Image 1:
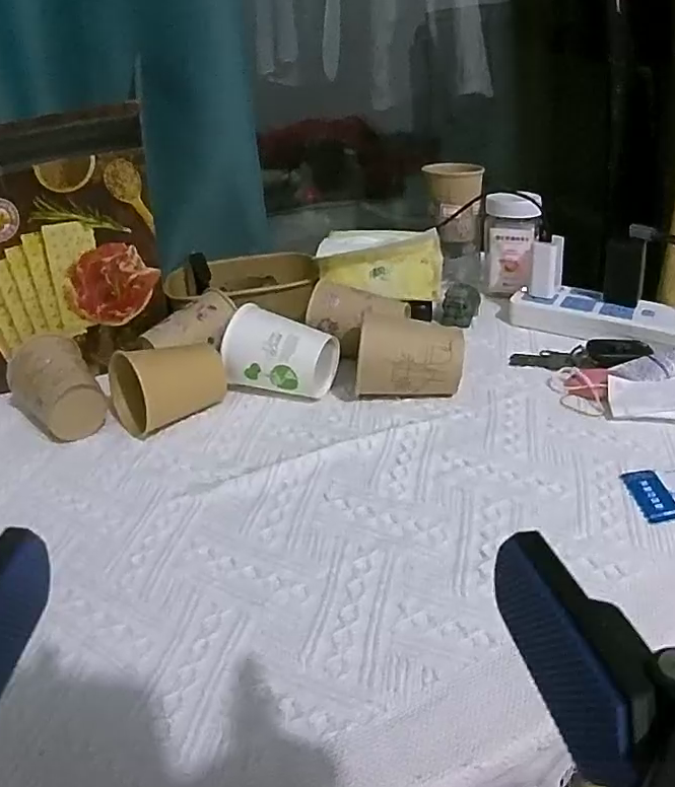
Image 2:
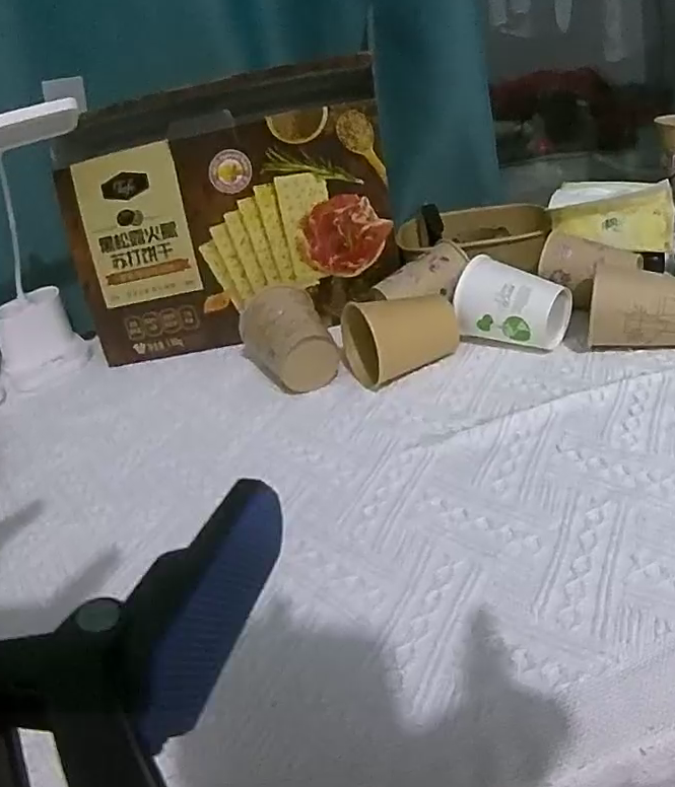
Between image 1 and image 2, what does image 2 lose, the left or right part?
right
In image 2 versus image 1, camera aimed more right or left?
left
